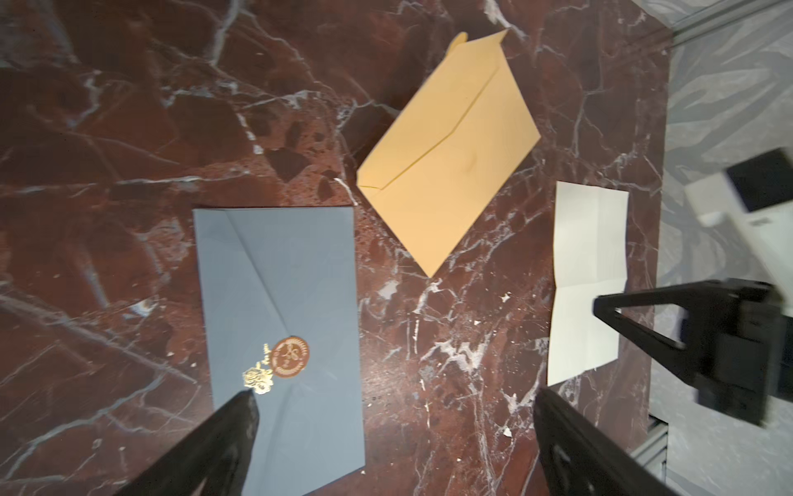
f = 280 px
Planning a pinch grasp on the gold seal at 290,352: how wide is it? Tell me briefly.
About 28 mm across.

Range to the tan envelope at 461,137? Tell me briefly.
Depth: 285 mm.

